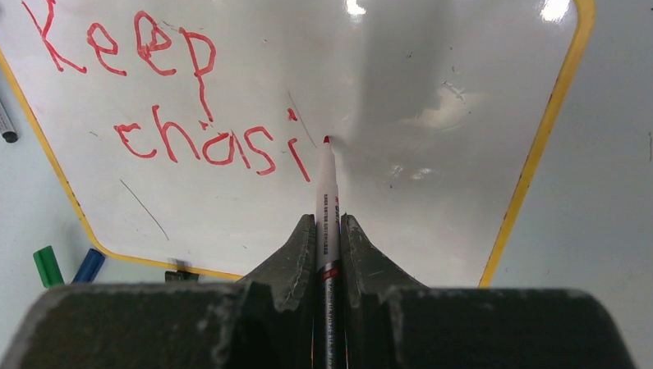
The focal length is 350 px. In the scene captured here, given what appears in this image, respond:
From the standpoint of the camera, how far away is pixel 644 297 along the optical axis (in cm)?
25.2

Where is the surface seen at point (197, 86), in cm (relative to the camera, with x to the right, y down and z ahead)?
(-6.8, -5.2, 18.7)

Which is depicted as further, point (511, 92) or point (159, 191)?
point (159, 191)

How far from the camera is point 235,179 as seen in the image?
217mm

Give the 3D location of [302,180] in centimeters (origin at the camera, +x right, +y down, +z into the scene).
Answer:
(-1.4, -0.2, 20.7)

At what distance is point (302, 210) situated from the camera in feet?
0.719

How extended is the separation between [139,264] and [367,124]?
0.244 metres

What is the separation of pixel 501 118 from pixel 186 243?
22.0 centimetres

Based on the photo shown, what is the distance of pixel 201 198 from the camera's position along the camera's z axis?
0.760 ft

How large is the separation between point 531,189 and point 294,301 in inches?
10.82

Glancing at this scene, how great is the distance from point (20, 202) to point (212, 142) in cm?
26.8

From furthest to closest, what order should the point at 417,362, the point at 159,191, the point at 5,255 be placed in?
the point at 5,255 > the point at 159,191 > the point at 417,362

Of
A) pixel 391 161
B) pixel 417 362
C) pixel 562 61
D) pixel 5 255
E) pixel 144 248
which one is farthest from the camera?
pixel 5 255

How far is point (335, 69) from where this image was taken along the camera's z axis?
0.546 feet

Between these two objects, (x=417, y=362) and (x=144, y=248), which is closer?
(x=417, y=362)

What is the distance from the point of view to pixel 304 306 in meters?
0.078

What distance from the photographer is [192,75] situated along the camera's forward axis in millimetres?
184

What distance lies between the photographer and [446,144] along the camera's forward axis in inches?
6.90

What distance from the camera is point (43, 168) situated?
13.64 inches

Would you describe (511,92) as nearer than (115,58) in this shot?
Yes

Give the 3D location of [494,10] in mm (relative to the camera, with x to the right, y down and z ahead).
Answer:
(67, -70, 139)

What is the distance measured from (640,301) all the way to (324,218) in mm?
268

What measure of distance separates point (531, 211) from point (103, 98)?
308 mm
